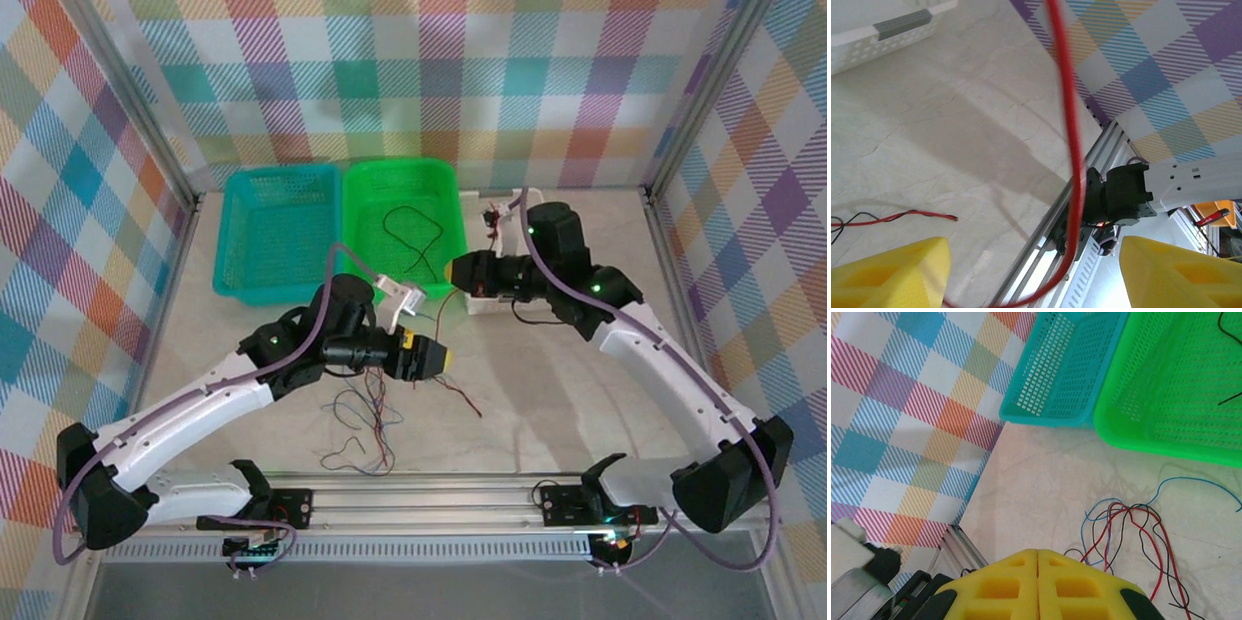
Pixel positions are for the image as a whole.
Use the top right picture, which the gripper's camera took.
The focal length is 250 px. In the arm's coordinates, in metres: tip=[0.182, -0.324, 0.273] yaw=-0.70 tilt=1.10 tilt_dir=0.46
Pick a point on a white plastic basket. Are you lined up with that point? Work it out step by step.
White plastic basket: pixel (863, 48)
Spot straight below the gripper: (889, 277)
Offset right in the picture ~ -0.096 m
Offset up in the picture ~ 0.233 m
Picture right, in the arm's axes = (cos(yaw), sin(yaw)) = (cos(-0.70), sin(-0.70)) = (0.765, -0.644)
Picture up, in the arm's axes = (-sin(yaw), cos(yaw)) = (0.644, 0.765)
Move = offset right * picture right + offset up * picture up = -0.096 * (0.765, -0.644) + 0.233 * (0.644, 0.765) = (0.077, 0.240) m
New position = tip + move = (0.182, -0.324) + (0.077, 0.240) = (0.259, -0.084) m
Length of the move = sqrt(0.077**2 + 0.240**2) = 0.252 m
Lined up (within 0.02 m)? 0.252 >= 0.02, so no
